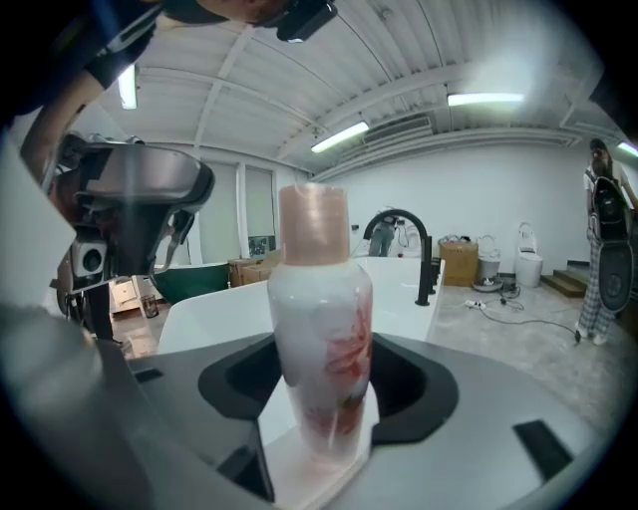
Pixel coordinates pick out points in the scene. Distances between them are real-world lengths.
Say how far point [400, 180] is from point [316, 175].
2.15 metres
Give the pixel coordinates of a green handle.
I don't see any green handle in this image.
Where along the depth axis is the black faucet, counting from the camera?
0.40 metres
Guess how far point [248, 249] is from the lens.
2.95 metres
